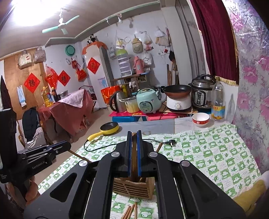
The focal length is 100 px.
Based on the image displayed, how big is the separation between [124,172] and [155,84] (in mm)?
2474

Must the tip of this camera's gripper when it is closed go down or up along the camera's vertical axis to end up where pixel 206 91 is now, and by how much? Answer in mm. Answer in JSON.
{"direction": "up", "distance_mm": 165}

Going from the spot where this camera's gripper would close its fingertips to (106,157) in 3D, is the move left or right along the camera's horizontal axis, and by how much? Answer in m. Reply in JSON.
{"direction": "left", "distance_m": 0.023}

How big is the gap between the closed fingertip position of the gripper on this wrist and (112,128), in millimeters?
650

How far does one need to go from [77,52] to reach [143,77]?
88.19 inches

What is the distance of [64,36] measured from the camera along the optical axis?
5.337ft

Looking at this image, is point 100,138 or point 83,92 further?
point 83,92

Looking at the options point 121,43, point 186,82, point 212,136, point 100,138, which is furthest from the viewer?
point 121,43

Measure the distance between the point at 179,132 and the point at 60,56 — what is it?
10.161ft

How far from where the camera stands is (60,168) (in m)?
0.397

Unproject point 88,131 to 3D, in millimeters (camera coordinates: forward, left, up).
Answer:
(1847, 915, -456)

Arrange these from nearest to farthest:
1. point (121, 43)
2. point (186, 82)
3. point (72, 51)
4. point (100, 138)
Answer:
point (100, 138)
point (186, 82)
point (121, 43)
point (72, 51)

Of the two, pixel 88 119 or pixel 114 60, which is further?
pixel 114 60

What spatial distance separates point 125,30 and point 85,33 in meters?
1.075

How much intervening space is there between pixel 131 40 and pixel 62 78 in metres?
2.000

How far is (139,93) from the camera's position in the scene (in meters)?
0.941

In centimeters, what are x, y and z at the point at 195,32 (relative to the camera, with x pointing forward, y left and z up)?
(143.6, -126.5, 157.2)

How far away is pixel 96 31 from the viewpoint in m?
2.148

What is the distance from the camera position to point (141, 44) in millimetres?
2049

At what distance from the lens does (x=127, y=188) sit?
237 mm

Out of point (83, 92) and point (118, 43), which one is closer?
point (83, 92)

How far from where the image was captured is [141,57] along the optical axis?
84.46 inches

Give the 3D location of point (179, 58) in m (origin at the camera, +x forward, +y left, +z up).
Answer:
(1.816, -0.911, 1.014)

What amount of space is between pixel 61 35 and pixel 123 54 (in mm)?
1692

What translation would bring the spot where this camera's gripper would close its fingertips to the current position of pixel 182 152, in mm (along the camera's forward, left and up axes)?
(281, -218, -170)

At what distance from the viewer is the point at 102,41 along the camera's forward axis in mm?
2270

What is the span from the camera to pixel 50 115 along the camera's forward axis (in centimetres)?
117.5
